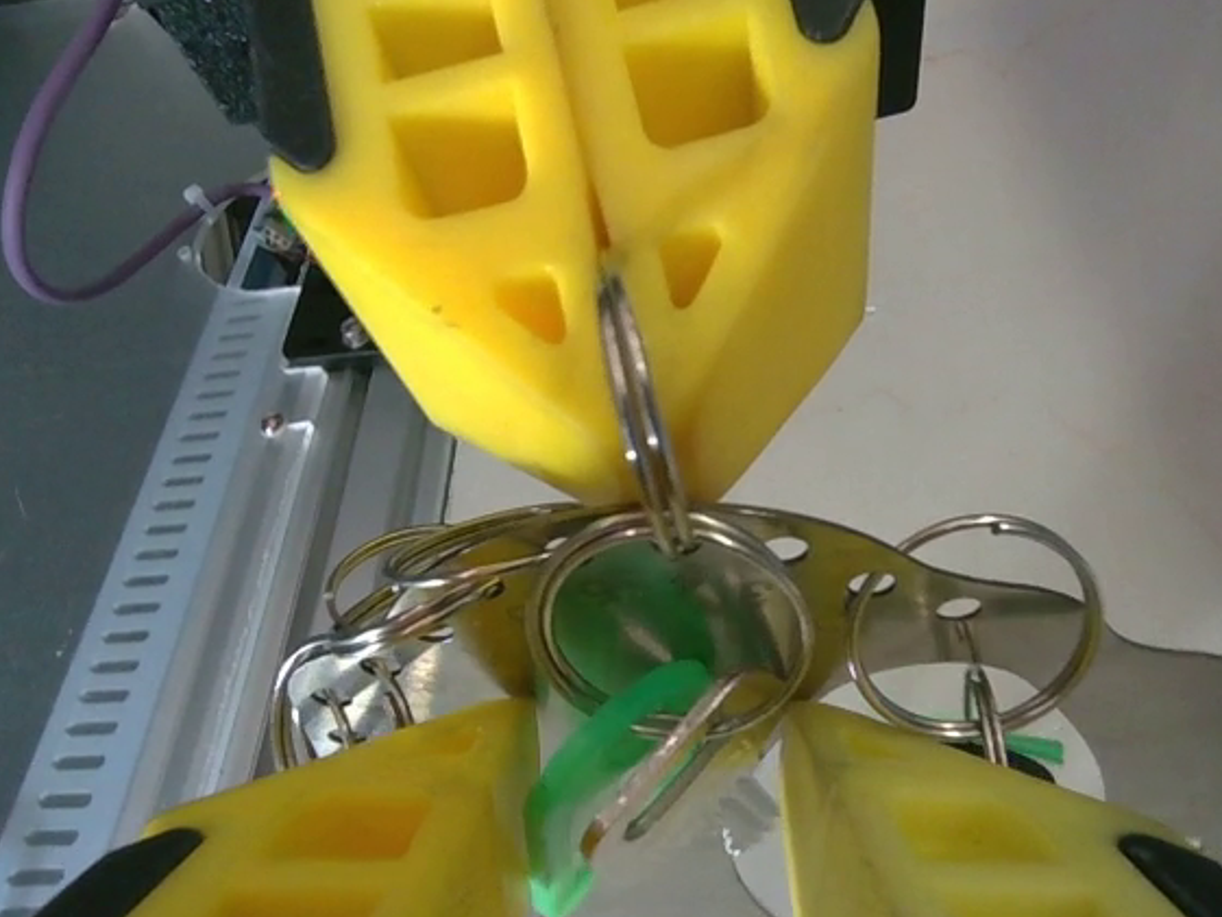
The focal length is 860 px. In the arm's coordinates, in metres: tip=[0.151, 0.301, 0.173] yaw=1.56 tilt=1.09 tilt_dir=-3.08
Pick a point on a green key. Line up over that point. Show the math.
Green key: at (611, 774)
Spot straight below the gripper: (661, 741)
Error right in the image ≈ -0.005 m
Error up in the image ≈ -0.004 m
Image right, in the arm's axes = (cos(yaw), sin(yaw)) = (cos(1.56), sin(1.56)) = (0.011, 1.000)
Image up, in the arm's axes = (-sin(yaw), cos(yaw)) = (-1.000, 0.011)
Move = error right × image right + error up × image up = -0.005 × (0.011, 1.000) + (-0.004) × (-1.000, 0.011) = (0.004, -0.005) m
Target = tip + move = (0.151, 0.301) + (0.004, -0.005) = (0.155, 0.296) m
Length of the move = √(0.004² + (-0.005)²) = 0.006 m
Already lined up (within 0.02 m)? 0.006 < 0.02, so yes
